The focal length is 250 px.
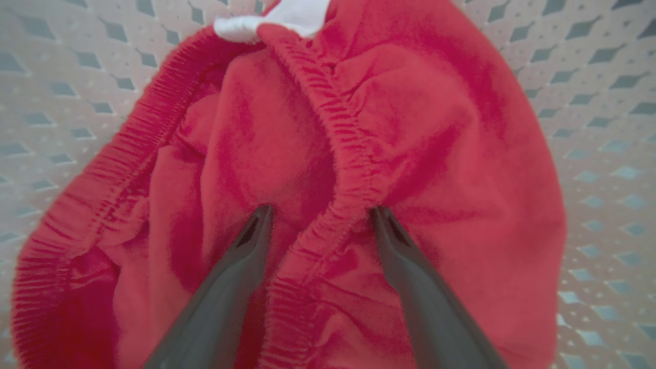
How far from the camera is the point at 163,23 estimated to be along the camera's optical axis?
0.098m

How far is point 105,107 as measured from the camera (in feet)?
0.338

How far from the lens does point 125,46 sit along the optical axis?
0.094 meters

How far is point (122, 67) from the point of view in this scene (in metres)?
0.099

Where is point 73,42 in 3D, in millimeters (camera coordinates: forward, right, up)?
(78, -87, 52)

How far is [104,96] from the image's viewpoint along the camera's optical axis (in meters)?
0.099

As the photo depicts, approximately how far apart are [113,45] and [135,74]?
15 millimetres

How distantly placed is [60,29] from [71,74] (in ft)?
0.054

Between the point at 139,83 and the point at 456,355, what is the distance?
0.153m

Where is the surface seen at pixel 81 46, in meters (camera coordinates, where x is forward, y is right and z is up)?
(0.082, -0.087, 0.052)

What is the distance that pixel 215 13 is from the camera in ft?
0.354

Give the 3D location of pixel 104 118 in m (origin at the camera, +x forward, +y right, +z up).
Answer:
(0.106, -0.099, 0.034)

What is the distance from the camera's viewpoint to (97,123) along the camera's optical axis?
0.104 meters

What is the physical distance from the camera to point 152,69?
0.358ft

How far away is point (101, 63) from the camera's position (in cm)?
9.1
